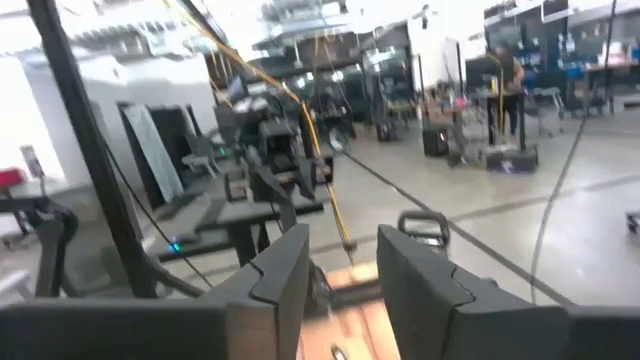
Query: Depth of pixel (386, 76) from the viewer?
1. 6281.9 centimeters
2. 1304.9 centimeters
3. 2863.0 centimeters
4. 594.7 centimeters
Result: 4
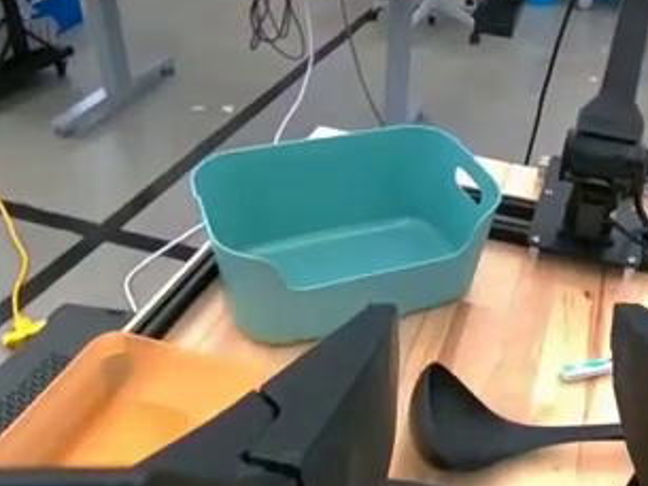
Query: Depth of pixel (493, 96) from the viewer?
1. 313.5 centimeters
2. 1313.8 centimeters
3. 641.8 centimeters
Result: 1
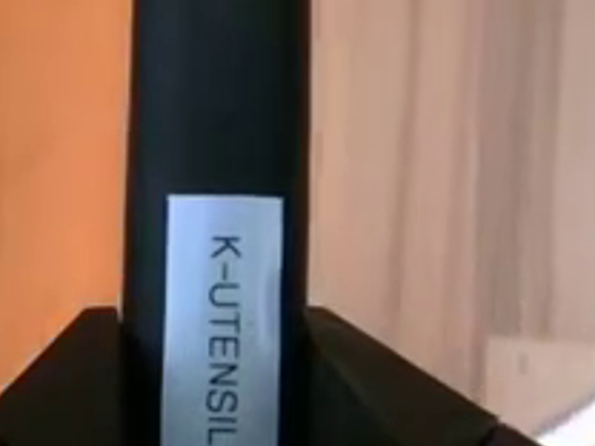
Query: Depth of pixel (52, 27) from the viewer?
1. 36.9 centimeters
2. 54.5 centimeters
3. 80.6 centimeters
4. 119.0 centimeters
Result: 1
